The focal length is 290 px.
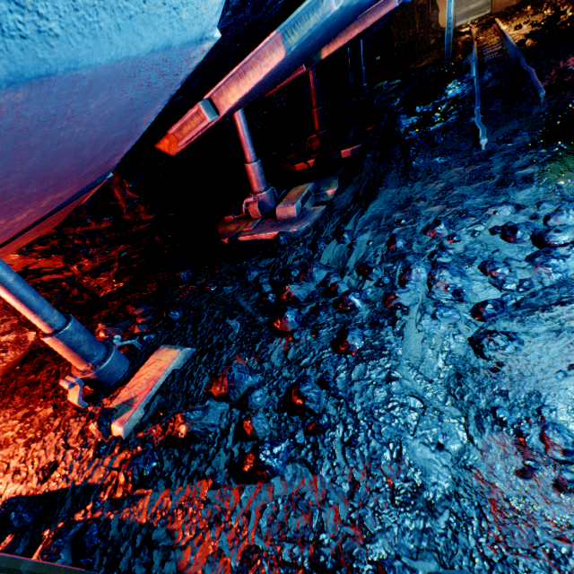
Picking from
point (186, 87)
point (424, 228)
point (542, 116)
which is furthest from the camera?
point (542, 116)

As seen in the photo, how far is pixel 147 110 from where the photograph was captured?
1414 mm

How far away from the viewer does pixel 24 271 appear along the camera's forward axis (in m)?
3.98

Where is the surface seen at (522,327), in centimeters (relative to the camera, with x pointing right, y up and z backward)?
(155, -27, -189)

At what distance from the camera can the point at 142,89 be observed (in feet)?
3.76

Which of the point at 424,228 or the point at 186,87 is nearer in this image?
the point at 186,87

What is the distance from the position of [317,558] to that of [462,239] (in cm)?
274

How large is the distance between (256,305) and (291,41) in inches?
95.4

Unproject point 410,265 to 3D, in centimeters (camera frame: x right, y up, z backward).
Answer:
(112, 20, -261)

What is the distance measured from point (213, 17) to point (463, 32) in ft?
64.1

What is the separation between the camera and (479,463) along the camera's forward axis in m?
1.41

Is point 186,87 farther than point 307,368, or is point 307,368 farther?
point 186,87

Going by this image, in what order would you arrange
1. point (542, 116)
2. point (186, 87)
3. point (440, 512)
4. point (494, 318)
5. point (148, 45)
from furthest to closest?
point (542, 116) → point (186, 87) → point (494, 318) → point (440, 512) → point (148, 45)

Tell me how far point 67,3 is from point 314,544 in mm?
2046

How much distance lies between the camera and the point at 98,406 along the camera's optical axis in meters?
2.48

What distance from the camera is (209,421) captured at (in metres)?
1.93

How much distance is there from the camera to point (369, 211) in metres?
3.80

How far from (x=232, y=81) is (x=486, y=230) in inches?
115

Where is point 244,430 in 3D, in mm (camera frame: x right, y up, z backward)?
(-275, -930, -1854)

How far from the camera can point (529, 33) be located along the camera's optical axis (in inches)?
327

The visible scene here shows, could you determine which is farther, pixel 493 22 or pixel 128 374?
pixel 493 22

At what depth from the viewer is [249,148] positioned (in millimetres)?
4230

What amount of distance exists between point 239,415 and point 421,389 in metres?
1.21
